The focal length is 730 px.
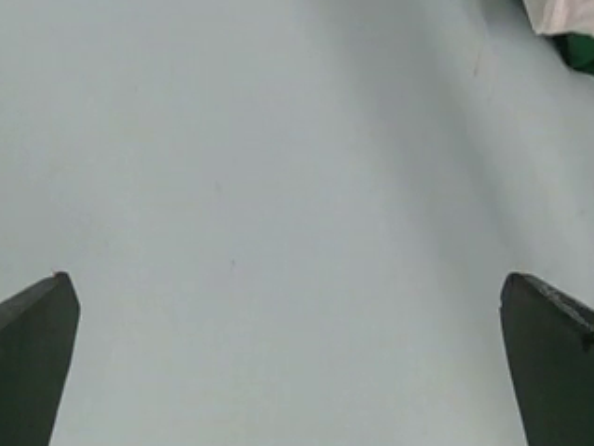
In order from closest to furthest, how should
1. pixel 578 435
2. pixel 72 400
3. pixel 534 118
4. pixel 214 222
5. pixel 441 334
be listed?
pixel 578 435
pixel 72 400
pixel 214 222
pixel 441 334
pixel 534 118

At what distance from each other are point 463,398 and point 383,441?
65 mm

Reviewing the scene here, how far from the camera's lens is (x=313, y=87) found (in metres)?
0.37

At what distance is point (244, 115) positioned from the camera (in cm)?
34.0

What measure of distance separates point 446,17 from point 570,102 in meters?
0.13

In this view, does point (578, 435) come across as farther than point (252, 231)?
No

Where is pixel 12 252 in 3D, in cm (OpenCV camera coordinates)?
(-10.5, 1.1, 26.9)

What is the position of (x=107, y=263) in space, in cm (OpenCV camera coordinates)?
(-7.5, 1.6, 29.1)

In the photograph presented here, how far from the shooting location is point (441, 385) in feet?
1.31

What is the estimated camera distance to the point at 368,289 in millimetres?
375

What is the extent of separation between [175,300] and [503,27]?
297mm

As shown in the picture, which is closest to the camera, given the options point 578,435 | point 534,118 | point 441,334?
point 578,435

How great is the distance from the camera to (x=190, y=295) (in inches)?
12.30

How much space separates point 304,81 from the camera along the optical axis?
0.36 m

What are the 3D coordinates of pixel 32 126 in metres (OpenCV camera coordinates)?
(-0.101, -0.037, 0.279)

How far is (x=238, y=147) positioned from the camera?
336 mm

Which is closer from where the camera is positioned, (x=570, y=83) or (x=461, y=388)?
(x=461, y=388)

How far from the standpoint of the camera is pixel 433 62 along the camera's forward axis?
0.43 meters

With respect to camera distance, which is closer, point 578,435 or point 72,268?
point 578,435

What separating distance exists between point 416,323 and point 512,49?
0.664 feet

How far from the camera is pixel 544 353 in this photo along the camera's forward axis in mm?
128

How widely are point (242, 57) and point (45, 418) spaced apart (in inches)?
9.44

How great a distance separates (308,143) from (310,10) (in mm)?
70
